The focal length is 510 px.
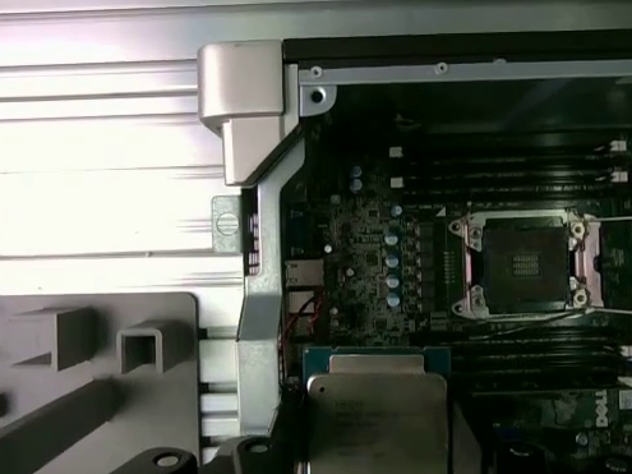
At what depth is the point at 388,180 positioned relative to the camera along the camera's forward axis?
34.3 cm

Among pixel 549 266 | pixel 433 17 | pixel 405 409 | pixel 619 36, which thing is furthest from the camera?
pixel 433 17

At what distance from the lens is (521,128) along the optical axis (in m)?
0.330

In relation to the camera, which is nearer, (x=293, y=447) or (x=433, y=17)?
(x=293, y=447)

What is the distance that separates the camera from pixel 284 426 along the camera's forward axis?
0.131 metres

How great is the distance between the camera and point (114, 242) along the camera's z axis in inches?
15.01

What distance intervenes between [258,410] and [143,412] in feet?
0.687

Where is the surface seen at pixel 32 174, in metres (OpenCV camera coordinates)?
(-0.211, -0.047, 0.388)

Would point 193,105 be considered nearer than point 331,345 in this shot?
No

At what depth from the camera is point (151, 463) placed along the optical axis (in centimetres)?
10.2

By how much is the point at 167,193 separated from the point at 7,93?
14.5 centimetres

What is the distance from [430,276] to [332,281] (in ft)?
0.218

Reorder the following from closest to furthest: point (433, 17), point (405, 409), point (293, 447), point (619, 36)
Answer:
1. point (293, 447)
2. point (405, 409)
3. point (619, 36)
4. point (433, 17)

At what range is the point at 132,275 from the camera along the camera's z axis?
1.246 feet

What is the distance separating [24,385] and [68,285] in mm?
78

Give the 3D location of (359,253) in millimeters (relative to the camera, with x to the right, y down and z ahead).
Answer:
(30, 11, 346)

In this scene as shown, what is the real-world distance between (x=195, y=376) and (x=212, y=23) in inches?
10.16

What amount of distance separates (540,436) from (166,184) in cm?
31.9

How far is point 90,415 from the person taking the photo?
0.342m

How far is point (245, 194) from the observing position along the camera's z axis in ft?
0.716

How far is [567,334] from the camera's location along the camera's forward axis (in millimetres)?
332

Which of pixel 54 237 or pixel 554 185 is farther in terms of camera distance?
pixel 54 237

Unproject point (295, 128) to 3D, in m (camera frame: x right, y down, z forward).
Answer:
(-0.008, -0.044, 0.205)
